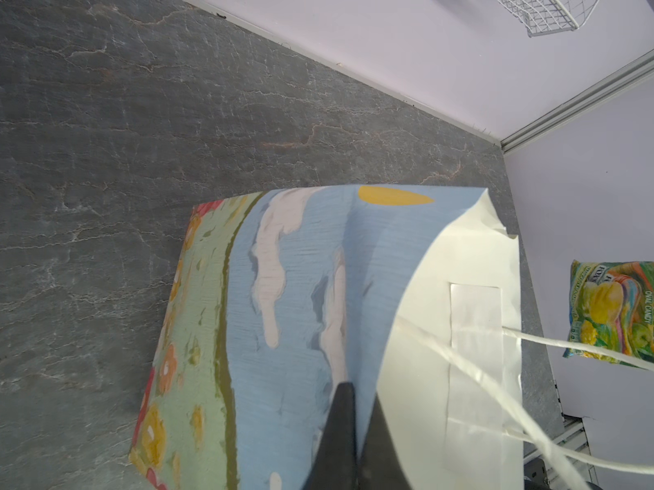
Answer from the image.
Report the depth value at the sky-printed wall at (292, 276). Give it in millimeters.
The camera sees the sky-printed wall at (292, 276) at a depth of 119 mm.
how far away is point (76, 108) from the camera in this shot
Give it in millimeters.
The image puts point (76, 108) at a depth of 323 mm.
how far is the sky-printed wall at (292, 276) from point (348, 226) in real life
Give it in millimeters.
The real-world distance between point (348, 226) and the sky-printed wall at (292, 276) is approximately 32 mm.
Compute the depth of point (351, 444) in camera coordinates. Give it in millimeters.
Measured from the camera, point (351, 444) is 69 mm away.
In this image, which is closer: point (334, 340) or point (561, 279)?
Of point (334, 340) and point (561, 279), the camera is closer to point (334, 340).
